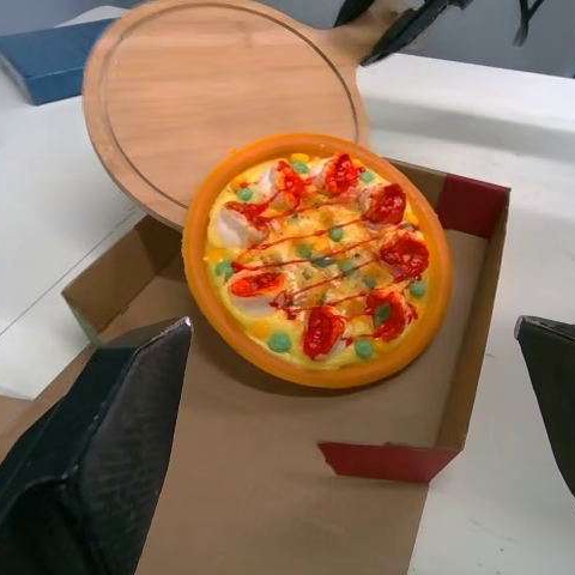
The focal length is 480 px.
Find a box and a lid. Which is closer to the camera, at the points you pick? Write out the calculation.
Box: at (255, 500), depth ≈ 22.6 cm
Lid: at (191, 80), depth ≈ 31.8 cm
Depths: 22.6 < 31.8
Closer: box
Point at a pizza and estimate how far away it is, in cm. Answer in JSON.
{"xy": [316, 258], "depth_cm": 28.7}
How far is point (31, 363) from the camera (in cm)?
27.9
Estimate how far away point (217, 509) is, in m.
0.221
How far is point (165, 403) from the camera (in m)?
0.084
